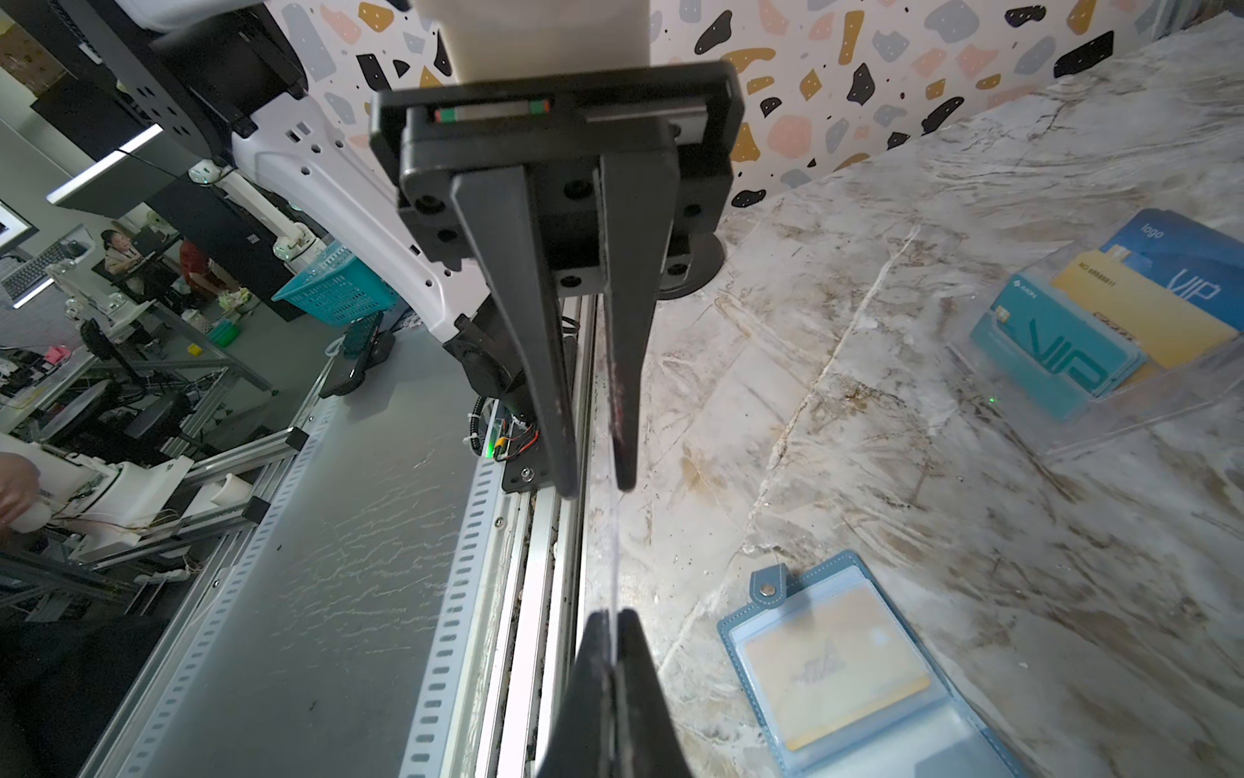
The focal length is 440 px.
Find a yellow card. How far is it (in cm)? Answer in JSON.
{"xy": [836, 666], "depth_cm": 25.6}
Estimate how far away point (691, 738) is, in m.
0.272
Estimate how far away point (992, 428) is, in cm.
30.4
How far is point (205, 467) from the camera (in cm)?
74.5
